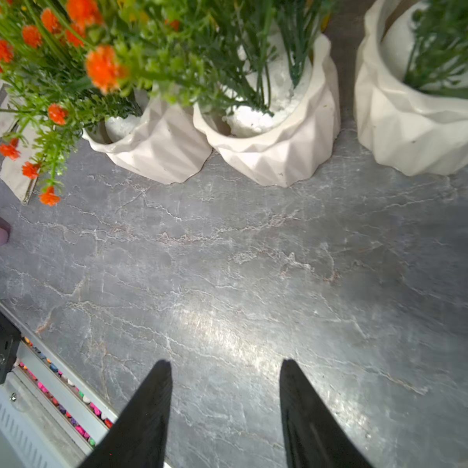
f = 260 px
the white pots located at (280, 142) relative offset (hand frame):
right: 0.03 meters / up: 0.06 meters / forward: 0.09 meters
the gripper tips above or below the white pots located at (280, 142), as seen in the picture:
below
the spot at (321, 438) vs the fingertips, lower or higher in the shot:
lower
